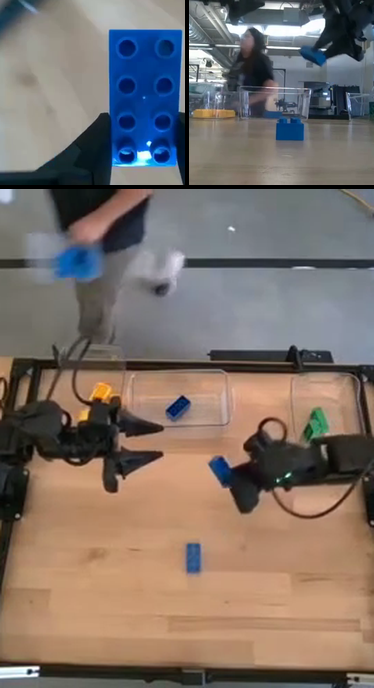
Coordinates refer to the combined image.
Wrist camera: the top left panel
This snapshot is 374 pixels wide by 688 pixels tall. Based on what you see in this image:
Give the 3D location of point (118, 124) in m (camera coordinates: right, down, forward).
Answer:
(0.012, 0.014, 0.098)

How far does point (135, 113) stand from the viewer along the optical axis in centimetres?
9.8

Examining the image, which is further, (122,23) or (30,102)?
(30,102)

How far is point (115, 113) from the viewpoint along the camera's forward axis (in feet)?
0.324

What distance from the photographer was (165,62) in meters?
0.091

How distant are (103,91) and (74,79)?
0.060 m

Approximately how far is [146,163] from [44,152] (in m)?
0.256

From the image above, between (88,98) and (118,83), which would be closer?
(118,83)

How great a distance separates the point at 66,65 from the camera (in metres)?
0.371

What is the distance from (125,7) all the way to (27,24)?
0.221 metres

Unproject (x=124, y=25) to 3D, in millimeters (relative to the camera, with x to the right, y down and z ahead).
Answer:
(50, -105, 336)

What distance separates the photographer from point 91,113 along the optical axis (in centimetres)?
31.3

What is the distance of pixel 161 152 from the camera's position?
9.9 centimetres

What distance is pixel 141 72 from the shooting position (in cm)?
9.4

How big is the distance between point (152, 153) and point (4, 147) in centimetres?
33.3

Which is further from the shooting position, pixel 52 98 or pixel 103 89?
pixel 52 98

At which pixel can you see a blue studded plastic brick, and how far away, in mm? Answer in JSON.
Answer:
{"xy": [145, 93], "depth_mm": 96}

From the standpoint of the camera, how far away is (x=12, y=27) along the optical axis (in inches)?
19.42
